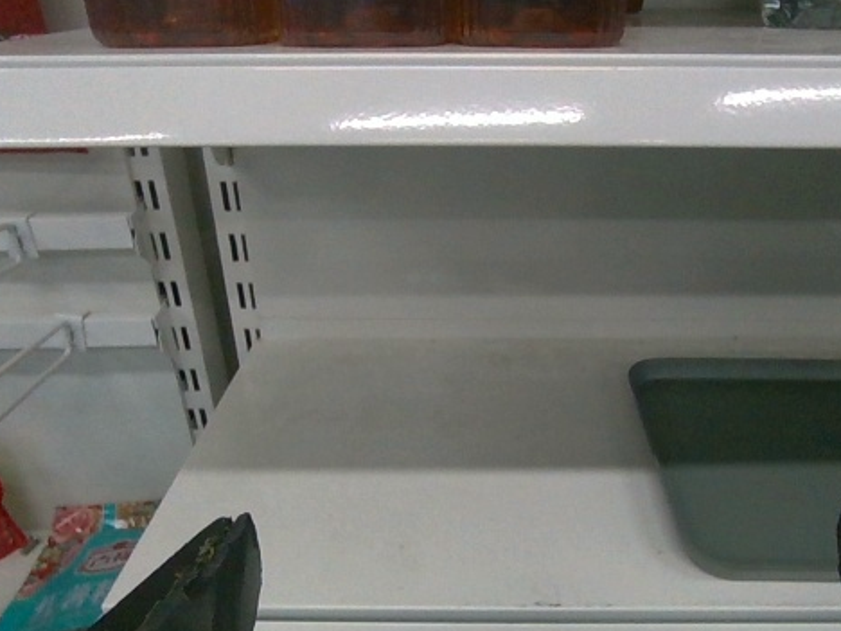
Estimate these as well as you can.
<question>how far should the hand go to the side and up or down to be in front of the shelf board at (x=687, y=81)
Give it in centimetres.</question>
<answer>Right by 6.2cm and up by 3.0cm</answer>
